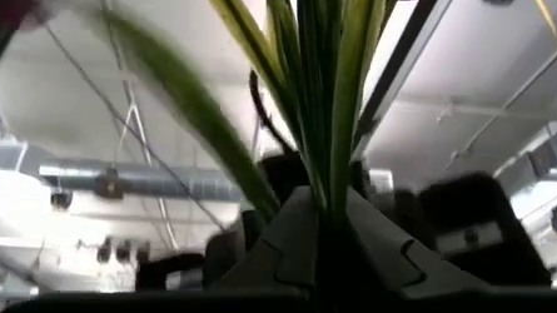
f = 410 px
> Find the distance between the spot at pixel <225, 46> and the camera.
The estimated depth of the spot at pixel <225, 46> from the camera is 8.2 feet.
> Which is closest to the camera between the spot at pixel <496, 80> and the spot at pixel <177, 28>?
Of the two, the spot at pixel <496, 80> and the spot at pixel <177, 28>, the one nearest the camera is the spot at pixel <177, 28>.
> Estimate the camera's range to the spot at pixel <104, 103>.
In this image, the depth of the spot at pixel <104, 103> is roughly 10.0 feet.
> Of the spot at pixel <478, 80> and the spot at pixel <135, 183>, which is a longer way from the camera?
Of the spot at pixel <478, 80> and the spot at pixel <135, 183>, the one with the larger depth is the spot at pixel <135, 183>.
> Are the camera and the spot at pixel <100, 102> separated by more than 4 feet? Yes or no?
Yes
> So how far is the spot at pixel <104, 103> from the spot at pixel <135, 183>?
Measured in 3D, the distance from the spot at pixel <104, 103> to the spot at pixel <135, 183> is 2.3 feet.
